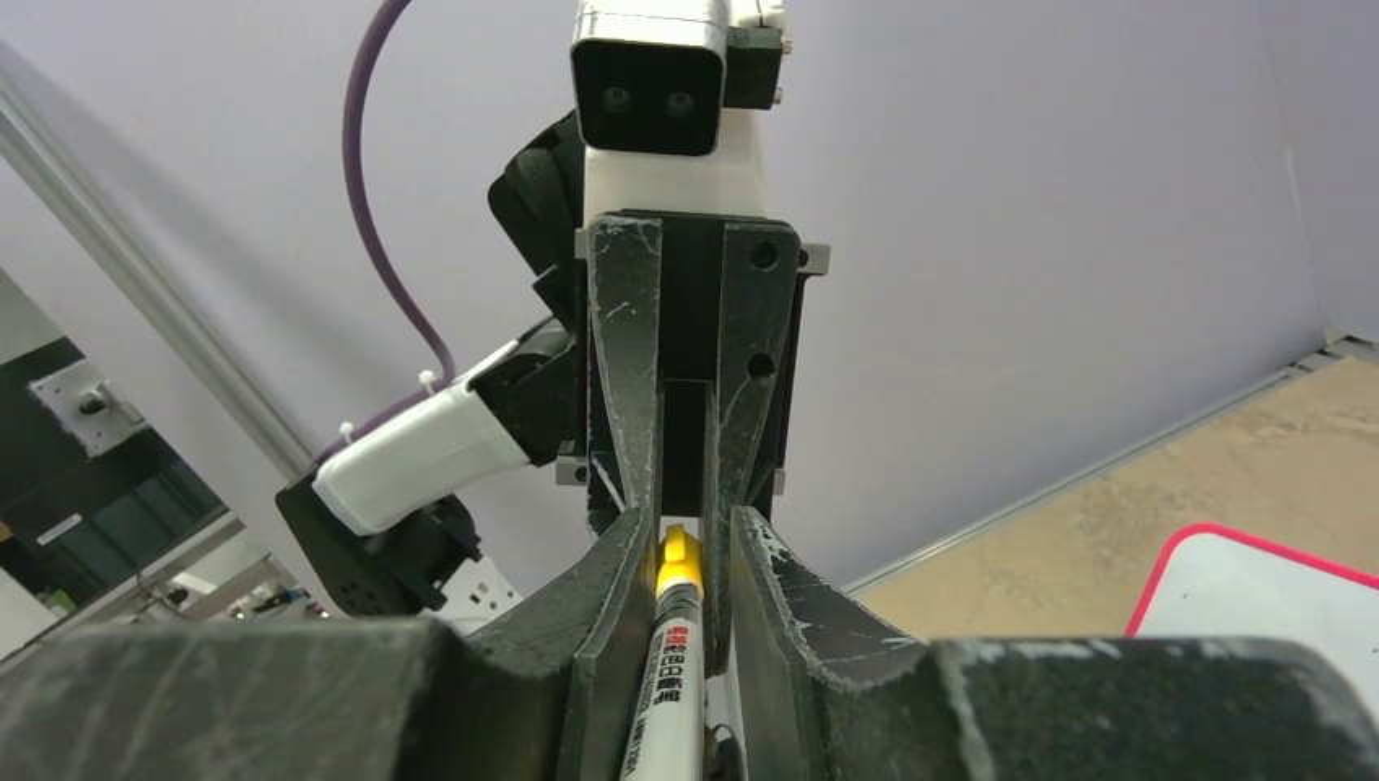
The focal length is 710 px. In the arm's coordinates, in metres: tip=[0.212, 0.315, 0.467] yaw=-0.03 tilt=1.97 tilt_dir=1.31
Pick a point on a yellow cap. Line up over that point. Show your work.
Yellow cap: at (682, 570)
Where the gripper would land: below the picture
Gap right in the picture ≈ -0.014 m
Gap up in the picture ≈ 0.018 m
Picture right, in the arm's axes = (cos(yaw), sin(yaw)) = (cos(-0.03), sin(-0.03)) = (1.000, -0.030)
Picture up, in the arm's axes = (-sin(yaw), cos(yaw)) = (0.030, 1.000)
Move = gap right × picture right + gap up × picture up = -0.014 × (1.000, -0.030) + 0.018 × (0.030, 1.000) = (-0.013, 0.018) m
Target = tip + move = (0.212, 0.315) + (-0.013, 0.018) = (0.199, 0.333) m
Length of the move = √((-0.013)² + 0.018²) = 0.022 m
Already lined up (within 0.02 m)? 0.022 ≥ 0.02, so no
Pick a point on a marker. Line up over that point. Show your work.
Marker: at (662, 723)
Where the gripper would land: below the picture
Gap right in the picture ≈ -0.003 m
Gap up in the picture ≈ -0.053 m (as if seen from straight overhead; perspective puts the point's pixel above the landing spot)
Picture right, in the arm's axes = (cos(yaw), sin(yaw)) = (cos(-0.03), sin(-0.03)) = (1.000, -0.030)
Picture up, in the arm's axes = (-sin(yaw), cos(yaw)) = (0.030, 1.000)
Move = gap right × picture right + gap up × picture up = -0.003 × (1.000, -0.030) + (-0.053) × (0.030, 1.000) = (-0.005, -0.053) m
Target = tip + move = (0.212, 0.315) + (-0.005, -0.053) = (0.207, 0.262) m
Length of the move = √((-0.005)² + (-0.053)²) = 0.053 m
Already lined up (within 0.02 m)? 0.053 ≥ 0.02, so no
